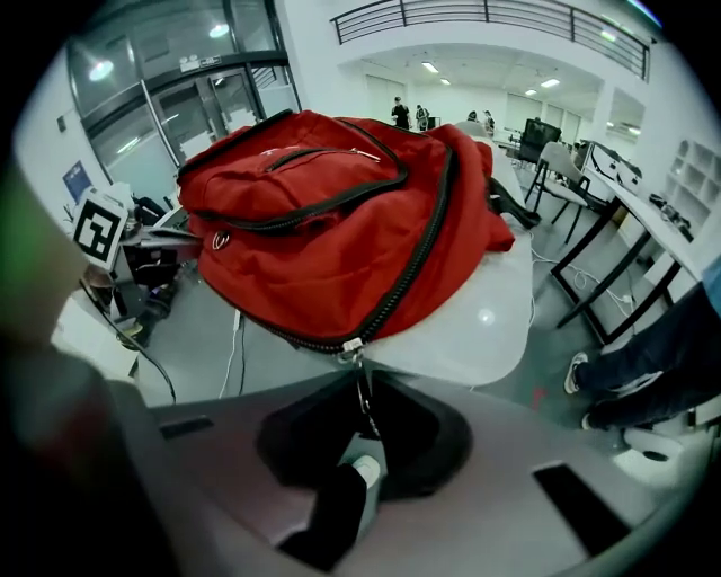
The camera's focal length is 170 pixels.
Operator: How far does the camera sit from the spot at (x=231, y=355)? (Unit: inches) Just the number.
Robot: 36.8
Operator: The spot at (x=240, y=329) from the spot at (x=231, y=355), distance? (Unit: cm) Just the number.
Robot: 19.0
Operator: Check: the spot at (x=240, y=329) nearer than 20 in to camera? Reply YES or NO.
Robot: NO
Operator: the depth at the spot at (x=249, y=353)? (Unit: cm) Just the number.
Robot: 92.9
